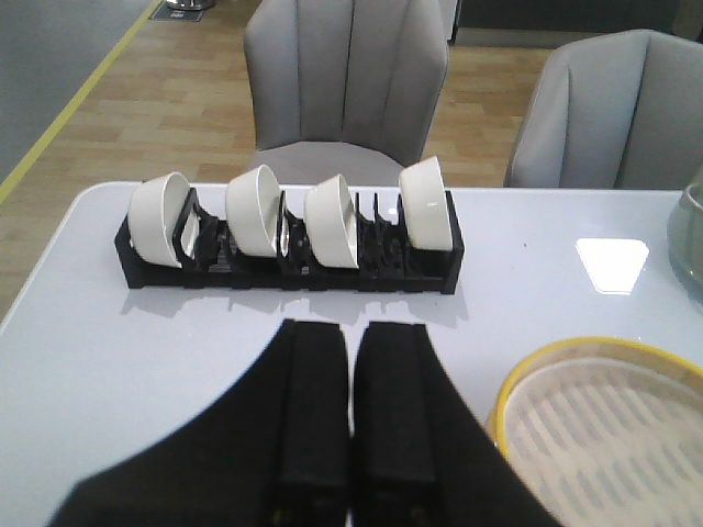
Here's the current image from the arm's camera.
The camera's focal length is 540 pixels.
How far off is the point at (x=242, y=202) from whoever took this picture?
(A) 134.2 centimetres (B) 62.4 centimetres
B
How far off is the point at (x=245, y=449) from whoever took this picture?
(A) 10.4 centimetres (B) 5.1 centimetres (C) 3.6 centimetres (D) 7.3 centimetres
D
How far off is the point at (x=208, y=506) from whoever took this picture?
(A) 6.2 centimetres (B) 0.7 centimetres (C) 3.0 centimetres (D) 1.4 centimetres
A
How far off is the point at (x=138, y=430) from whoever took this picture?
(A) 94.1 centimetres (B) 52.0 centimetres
B
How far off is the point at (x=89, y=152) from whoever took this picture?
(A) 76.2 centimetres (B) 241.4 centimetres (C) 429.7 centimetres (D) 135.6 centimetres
B
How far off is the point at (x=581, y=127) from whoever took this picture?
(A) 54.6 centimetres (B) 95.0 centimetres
B
